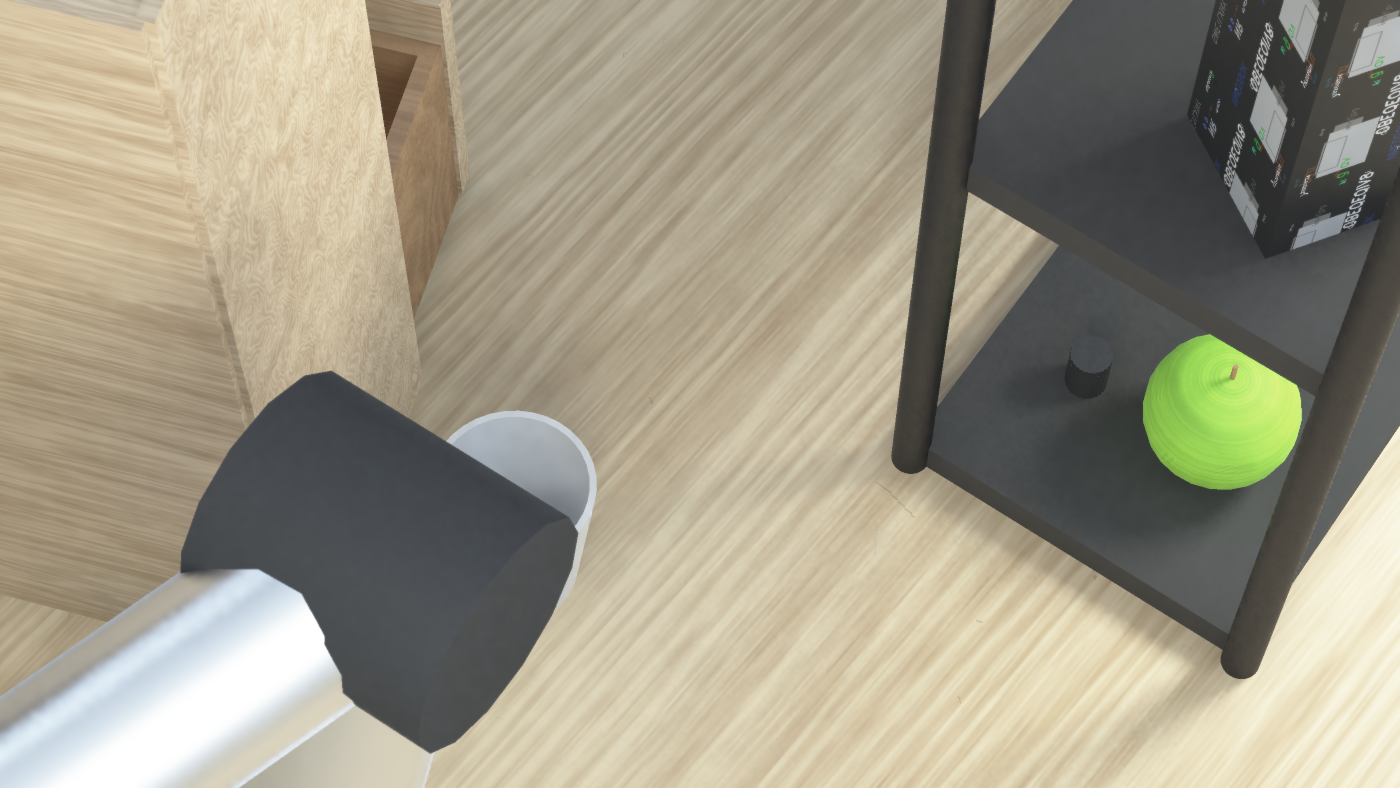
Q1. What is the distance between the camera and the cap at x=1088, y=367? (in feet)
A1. 4.9

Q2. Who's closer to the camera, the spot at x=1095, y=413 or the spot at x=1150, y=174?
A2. spot at x=1150, y=174

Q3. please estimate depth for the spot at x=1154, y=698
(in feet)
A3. 4.8

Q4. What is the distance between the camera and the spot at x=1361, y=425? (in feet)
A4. 4.9

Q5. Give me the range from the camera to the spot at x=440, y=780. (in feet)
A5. 4.7

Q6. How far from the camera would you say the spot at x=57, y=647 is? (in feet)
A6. 4.8

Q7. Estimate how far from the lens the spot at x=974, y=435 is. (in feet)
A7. 4.9

